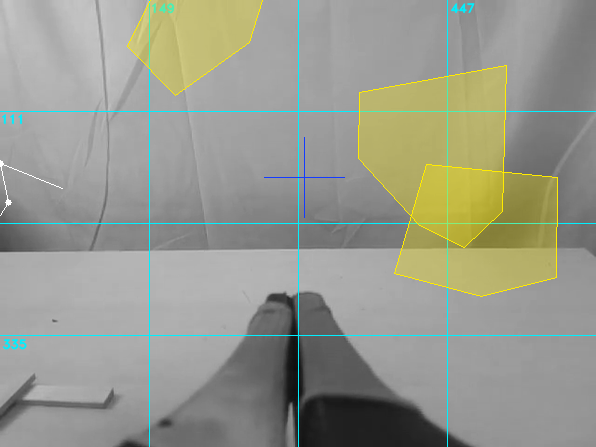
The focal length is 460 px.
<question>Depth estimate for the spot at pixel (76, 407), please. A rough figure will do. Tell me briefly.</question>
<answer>About 0.43 m.</answer>
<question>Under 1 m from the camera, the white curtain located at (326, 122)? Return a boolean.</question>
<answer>True</answer>
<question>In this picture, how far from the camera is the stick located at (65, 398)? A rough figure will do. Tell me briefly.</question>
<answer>It's about 0.44 m away.</answer>
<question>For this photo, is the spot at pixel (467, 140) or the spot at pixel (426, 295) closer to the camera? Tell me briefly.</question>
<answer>The spot at pixel (426, 295) is closest.</answer>
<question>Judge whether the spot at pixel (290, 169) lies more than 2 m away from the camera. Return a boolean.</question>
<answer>False</answer>
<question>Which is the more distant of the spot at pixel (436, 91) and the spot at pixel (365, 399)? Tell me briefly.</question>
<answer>I think the spot at pixel (436, 91).</answer>
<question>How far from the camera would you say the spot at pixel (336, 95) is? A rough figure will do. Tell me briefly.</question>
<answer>I'd say 0.77 m.</answer>
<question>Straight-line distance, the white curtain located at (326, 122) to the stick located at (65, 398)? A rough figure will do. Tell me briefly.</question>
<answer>About 0.54 m, straight-line.</answer>
